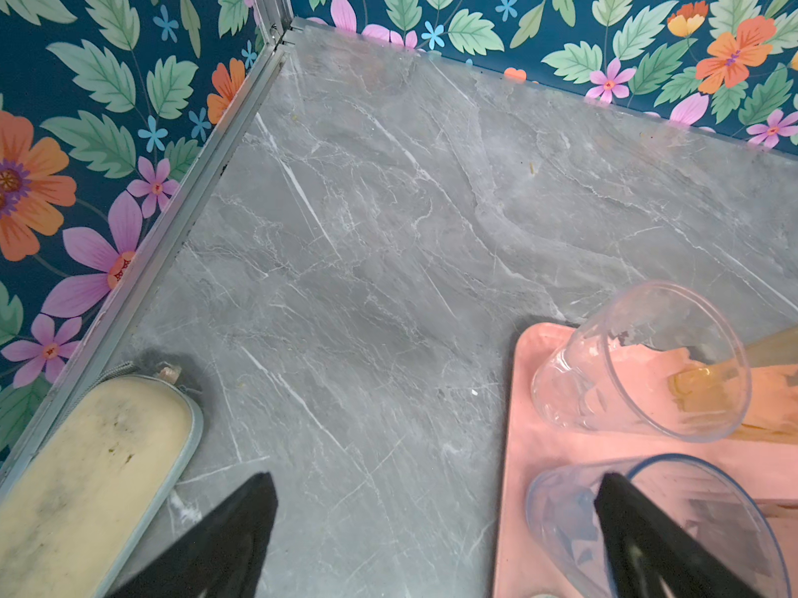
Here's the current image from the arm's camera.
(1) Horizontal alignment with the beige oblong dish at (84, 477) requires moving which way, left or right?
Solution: Left, I think.
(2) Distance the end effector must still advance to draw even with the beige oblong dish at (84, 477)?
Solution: 7.5 cm in the pointing direction.
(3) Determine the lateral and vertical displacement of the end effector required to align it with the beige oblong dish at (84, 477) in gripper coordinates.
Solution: The gripper should go 22.1 cm to the left and 9.5 cm down.
